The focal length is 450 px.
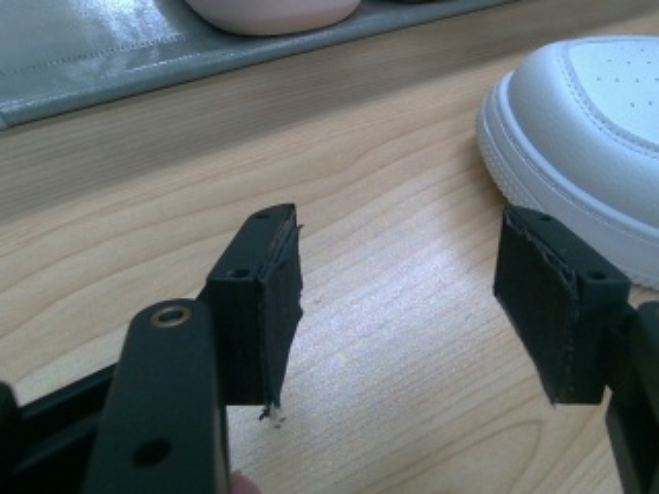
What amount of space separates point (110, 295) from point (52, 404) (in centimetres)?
9.0

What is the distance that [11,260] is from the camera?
6.16 inches

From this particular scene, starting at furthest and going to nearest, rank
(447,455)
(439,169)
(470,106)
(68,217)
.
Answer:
1. (470,106)
2. (439,169)
3. (68,217)
4. (447,455)

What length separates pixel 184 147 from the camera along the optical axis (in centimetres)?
19.0

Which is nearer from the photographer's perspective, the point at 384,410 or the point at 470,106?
the point at 384,410

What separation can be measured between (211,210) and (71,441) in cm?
11.6

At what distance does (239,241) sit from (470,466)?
0.333 ft

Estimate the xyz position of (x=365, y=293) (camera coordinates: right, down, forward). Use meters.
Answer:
(0.014, 0.017, 0.162)

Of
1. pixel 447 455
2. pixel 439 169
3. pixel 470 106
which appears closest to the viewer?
pixel 447 455

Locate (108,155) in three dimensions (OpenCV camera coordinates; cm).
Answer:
(-8.7, -3.6, 18.4)

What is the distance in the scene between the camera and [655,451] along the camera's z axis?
0.202 feet

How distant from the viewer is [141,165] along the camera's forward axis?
0.182 metres

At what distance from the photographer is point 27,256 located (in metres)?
0.158

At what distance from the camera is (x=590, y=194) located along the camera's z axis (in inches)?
6.07

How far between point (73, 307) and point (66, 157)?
6.5 cm

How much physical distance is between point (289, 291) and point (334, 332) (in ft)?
0.203

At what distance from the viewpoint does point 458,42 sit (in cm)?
25.1

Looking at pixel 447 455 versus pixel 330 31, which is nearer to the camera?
pixel 447 455

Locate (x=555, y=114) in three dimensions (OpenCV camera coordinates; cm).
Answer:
(8.2, -4.8, 15.5)

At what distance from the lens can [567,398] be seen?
81 millimetres

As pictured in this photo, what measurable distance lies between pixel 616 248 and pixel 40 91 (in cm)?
23.6

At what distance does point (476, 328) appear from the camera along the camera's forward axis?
0.158m

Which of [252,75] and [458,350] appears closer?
[458,350]
